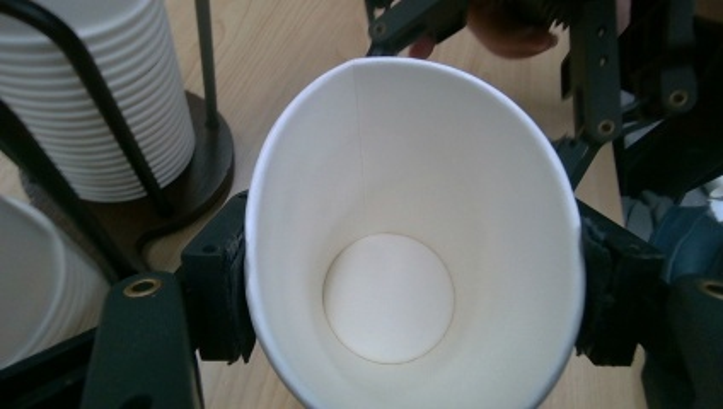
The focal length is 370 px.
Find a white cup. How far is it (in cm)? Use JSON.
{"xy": [415, 278], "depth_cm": 12.3}
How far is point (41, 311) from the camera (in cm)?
11.6
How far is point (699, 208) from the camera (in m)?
0.302
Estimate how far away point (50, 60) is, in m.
0.119
